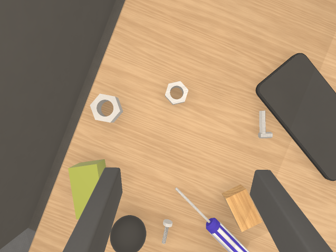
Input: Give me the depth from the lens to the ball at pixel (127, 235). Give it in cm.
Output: ~22.0 cm.
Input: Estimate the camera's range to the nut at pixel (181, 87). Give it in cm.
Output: ~24.4 cm.
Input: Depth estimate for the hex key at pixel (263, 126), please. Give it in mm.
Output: ~251 mm.
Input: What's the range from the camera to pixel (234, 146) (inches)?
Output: ~10.2 in.
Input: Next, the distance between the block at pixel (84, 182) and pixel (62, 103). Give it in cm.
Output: ~66.4 cm.
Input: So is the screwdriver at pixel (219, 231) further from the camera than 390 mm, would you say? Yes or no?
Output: No.
